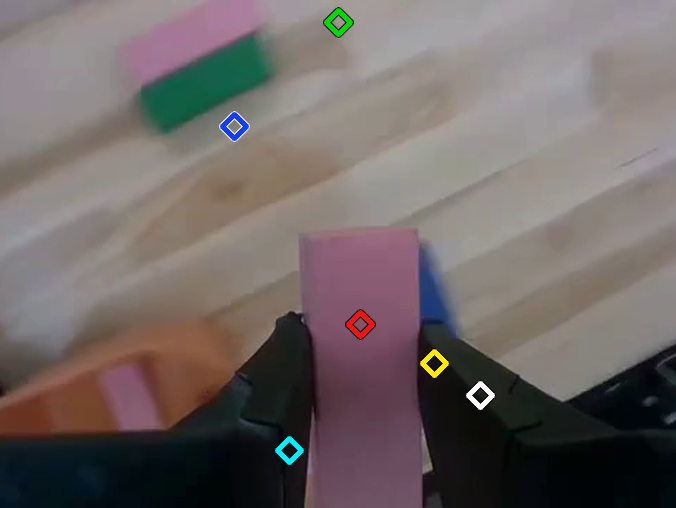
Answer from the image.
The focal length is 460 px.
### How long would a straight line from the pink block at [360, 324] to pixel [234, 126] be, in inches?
~8 in

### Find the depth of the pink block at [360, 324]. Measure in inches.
~4 in

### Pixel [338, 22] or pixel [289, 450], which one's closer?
Pixel [289, 450]

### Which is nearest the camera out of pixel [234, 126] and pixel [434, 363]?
Pixel [434, 363]

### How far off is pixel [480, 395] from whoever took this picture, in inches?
~3 in

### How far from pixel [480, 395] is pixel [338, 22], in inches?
~10 in

